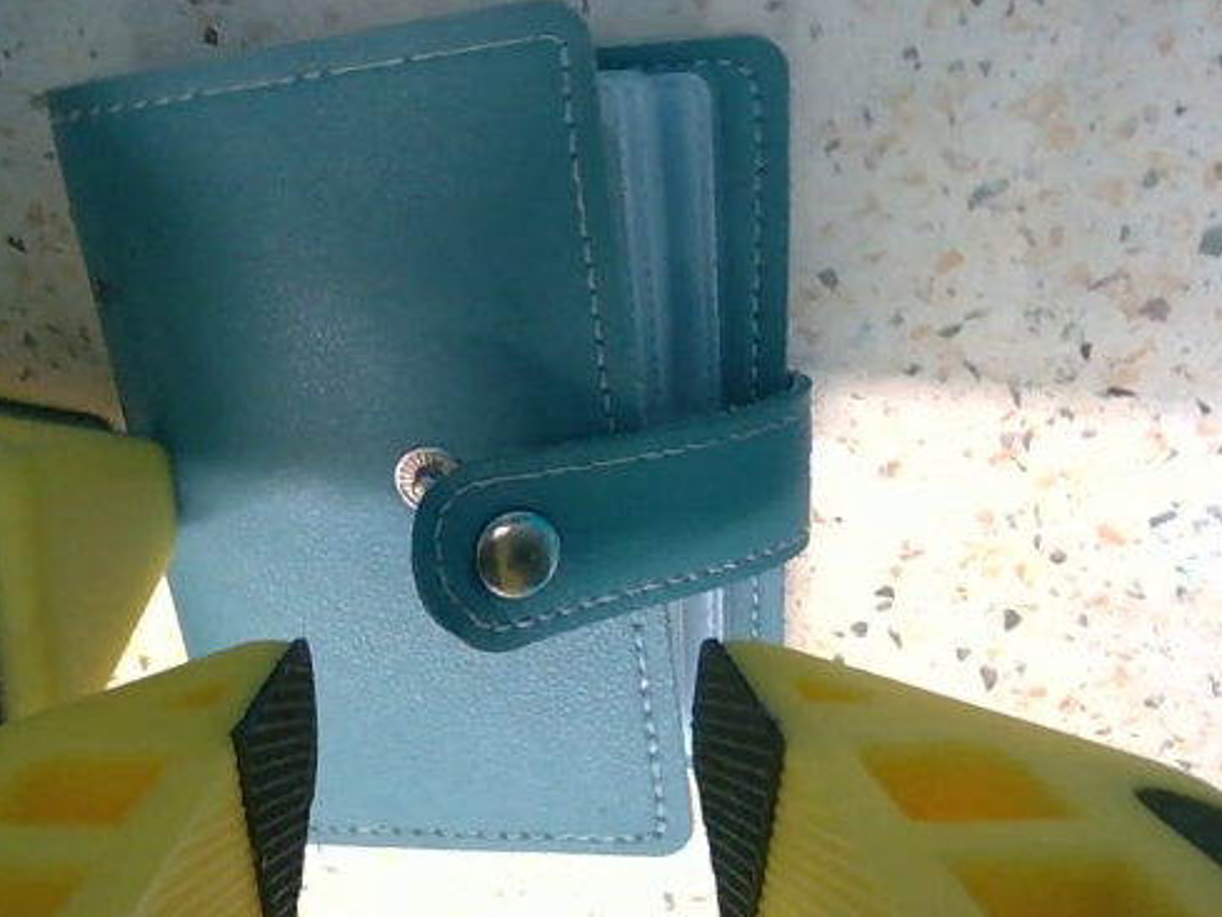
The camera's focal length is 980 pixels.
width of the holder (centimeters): 7.8
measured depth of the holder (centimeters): 11.0
